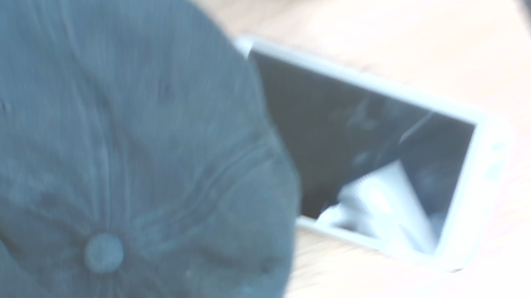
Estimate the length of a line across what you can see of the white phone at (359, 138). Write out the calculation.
Real span: about 6.8 cm
Edge pixels: (328, 235), (379, 77)
Span in the image = sqrt((379 - 328)^2 + (235 - 77)^2) = 166 px
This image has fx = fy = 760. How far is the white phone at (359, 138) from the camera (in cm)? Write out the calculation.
Distance = focal length * real span / span in the image = 760 * 6.8 / 166 = 31.1 cm
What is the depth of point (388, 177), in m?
0.31
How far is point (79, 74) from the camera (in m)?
0.29
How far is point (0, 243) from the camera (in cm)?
29.3
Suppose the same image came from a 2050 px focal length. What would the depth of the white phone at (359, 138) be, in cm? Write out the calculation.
Distance = focal length * real span / span in the image = 2050 * 6.8 / 166 = 84.0 cm
